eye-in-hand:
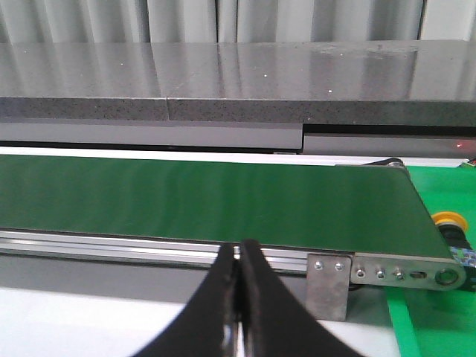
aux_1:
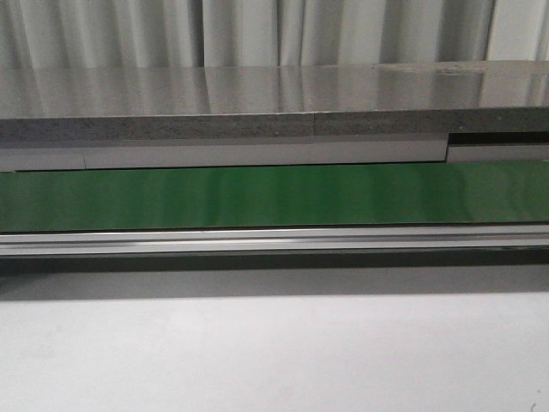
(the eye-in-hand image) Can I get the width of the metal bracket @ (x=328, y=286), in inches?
roughly 1.3 in
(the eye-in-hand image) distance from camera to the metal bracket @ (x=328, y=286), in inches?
roughly 11.8 in
